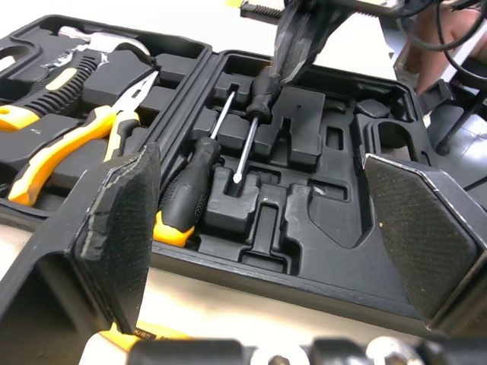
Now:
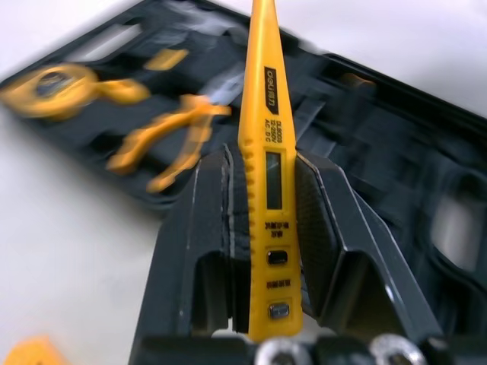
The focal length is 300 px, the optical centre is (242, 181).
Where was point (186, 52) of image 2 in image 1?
[74, 71]
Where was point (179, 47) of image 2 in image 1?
[65, 67]
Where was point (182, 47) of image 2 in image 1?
[69, 66]
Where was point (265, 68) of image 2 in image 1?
moved
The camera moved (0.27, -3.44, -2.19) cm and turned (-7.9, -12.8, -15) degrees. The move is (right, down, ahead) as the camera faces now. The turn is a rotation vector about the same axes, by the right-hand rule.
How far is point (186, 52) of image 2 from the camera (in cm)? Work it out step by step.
In image 1: (74, 71)
Lens distortion: small
Corrected for the turn = (74, 71) rotated by (7.9, 12.8, 15) degrees = (182, 2)
Shift in y = 2 − 52 = -50 px
Pixels from centre = 2 − 181 = -179 px
Depth = (focal length × move down − pixels from centre × move ahead) / shift = (300 × (-3.44) − (-179) × (-2.19)) / (-50) = (-1032 − 392.01) / (-50) = -1424.01 / (-50) = 28.5 cm
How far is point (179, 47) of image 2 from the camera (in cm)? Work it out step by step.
In image 1: (65, 67)
Lens distortion: small
Corrected for the turn = (65, 67) rotated by (7.9, 12.8, 15) degrees = (175, -4)
Shift in y = -4 − 47 = -51 px
Pixels from centre = -4 − 181 = -185 px
Depth = (focal length × move down − pixels from centre × move ahead) / shift = (300 × (-3.44) − (-185) × (-2.19)) / (-51) = (-1032 − 405.15) / (-51) = -1437.15 / (-51) = 28.2 cm
